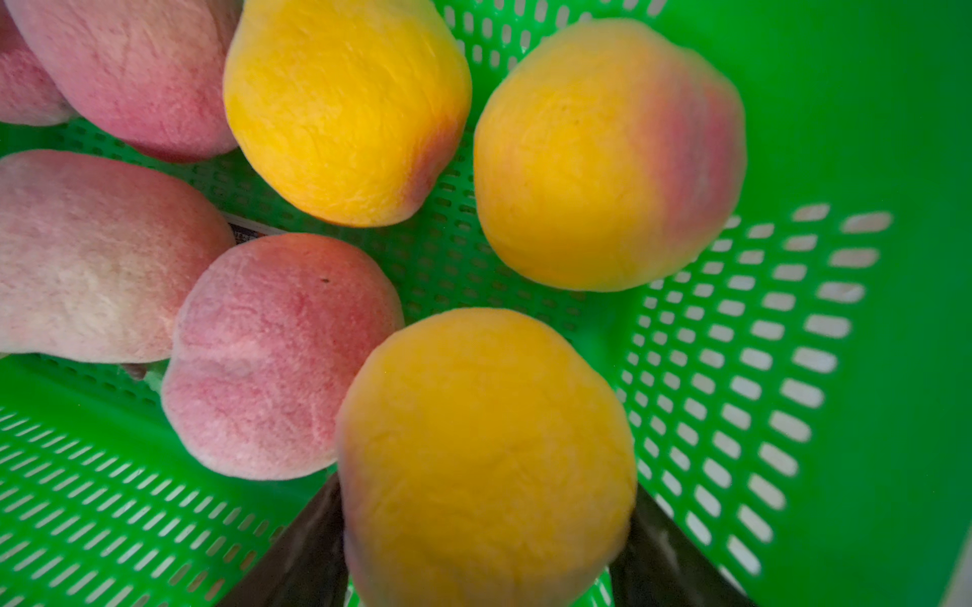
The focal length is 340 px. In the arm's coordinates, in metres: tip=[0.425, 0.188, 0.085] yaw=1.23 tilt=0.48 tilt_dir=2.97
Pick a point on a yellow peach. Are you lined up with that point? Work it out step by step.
Yellow peach: pixel (485, 446)
Spot straight below the gripper: (476, 486)
Offset right in the picture ≈ 0.004 m
Offset up in the picture ≈ 0.023 m
Picture right, in the arm's axes = (cos(yaw), sin(yaw)) = (cos(1.23), sin(1.23)) = (0.334, 0.942)
Picture up, in the arm's axes = (-sin(yaw), cos(yaw)) = (-0.942, 0.334)
Move = offset right × picture right + offset up × picture up = 0.004 × (0.334, 0.942) + 0.023 × (-0.942, 0.334) = (-0.020, 0.011) m
New position = tip + move = (0.425, 0.188) + (-0.020, 0.011) = (0.405, 0.199) m
Length of the move = √((-0.020)² + 0.011²) = 0.023 m
Lined up (within 0.02 m)? 0.023 ≥ 0.02, so no
